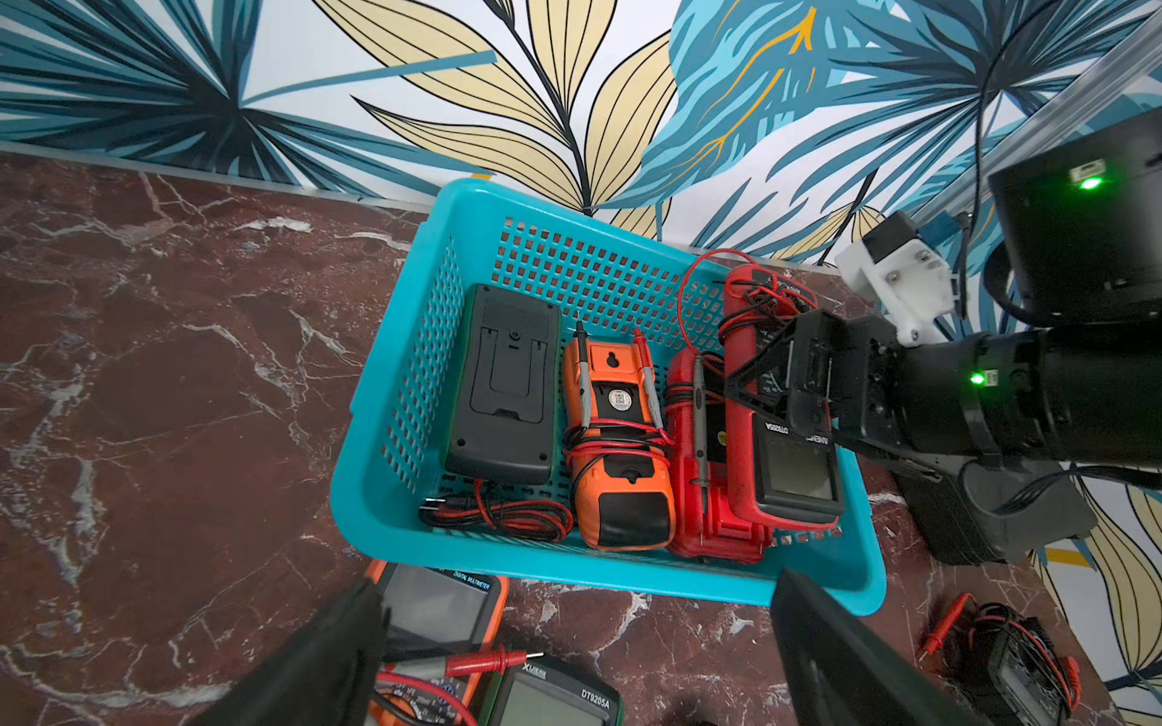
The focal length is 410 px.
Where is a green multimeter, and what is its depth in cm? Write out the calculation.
Pixel: (542, 691)
Opposite edges: (487, 691), (616, 691)
Apparent size = 616 - 487 = 129 px
Real size ~ 8.3 cm
Depth = focal length * real size / apparent size = 410 * 8.3 / 129 = 26.4 cm
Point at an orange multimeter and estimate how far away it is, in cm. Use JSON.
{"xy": [615, 437], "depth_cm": 32.2}
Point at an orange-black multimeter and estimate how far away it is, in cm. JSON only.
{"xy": [442, 606], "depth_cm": 23.7}
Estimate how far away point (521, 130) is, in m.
0.414
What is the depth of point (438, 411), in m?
0.317
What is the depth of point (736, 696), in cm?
31.1
